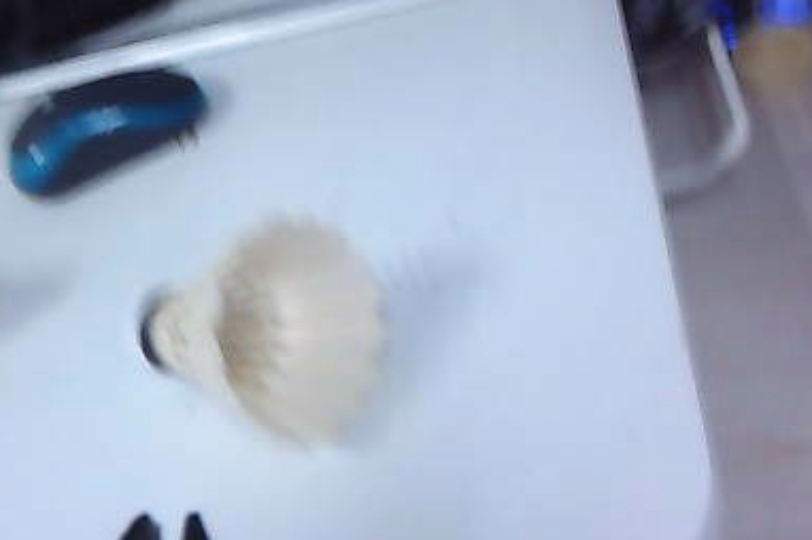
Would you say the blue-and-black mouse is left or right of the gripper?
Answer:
left
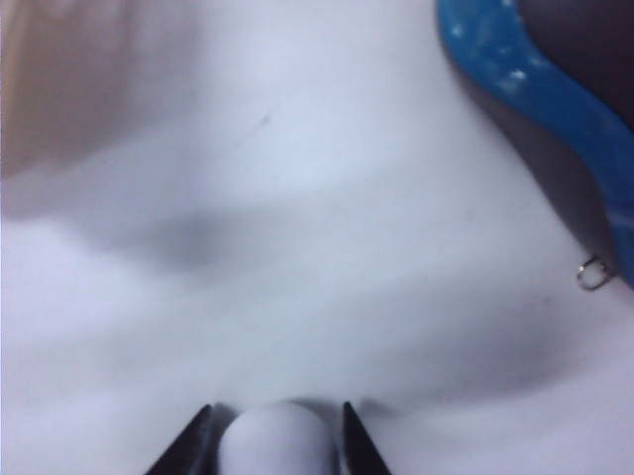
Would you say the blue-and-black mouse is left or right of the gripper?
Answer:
right
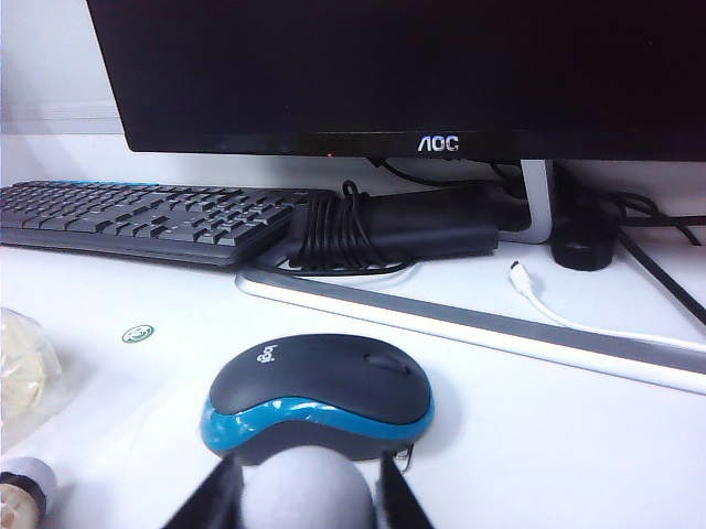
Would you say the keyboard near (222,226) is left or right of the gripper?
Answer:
left
